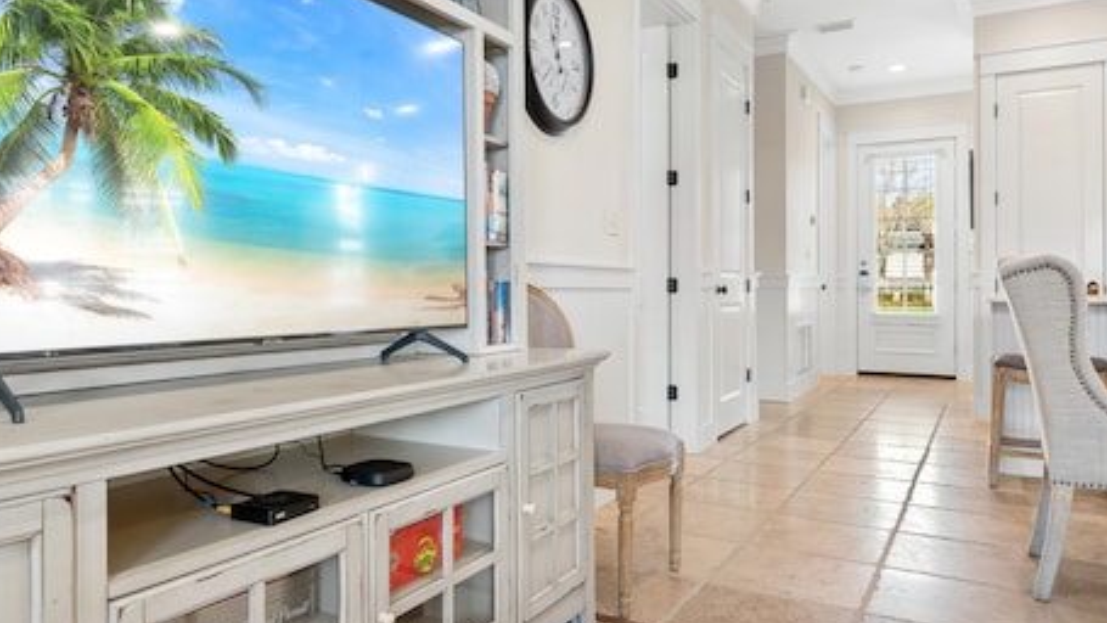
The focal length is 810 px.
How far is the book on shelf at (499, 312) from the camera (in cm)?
221.7
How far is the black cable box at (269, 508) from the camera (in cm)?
130.5
